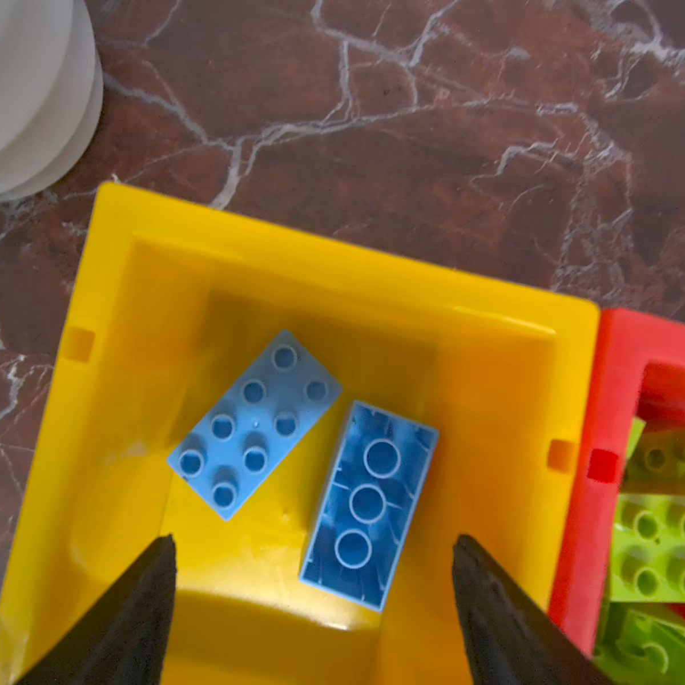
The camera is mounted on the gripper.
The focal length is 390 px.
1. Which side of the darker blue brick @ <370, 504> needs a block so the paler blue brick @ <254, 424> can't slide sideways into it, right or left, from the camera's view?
Left
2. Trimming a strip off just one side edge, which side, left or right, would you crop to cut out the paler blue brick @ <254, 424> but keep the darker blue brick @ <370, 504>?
Left
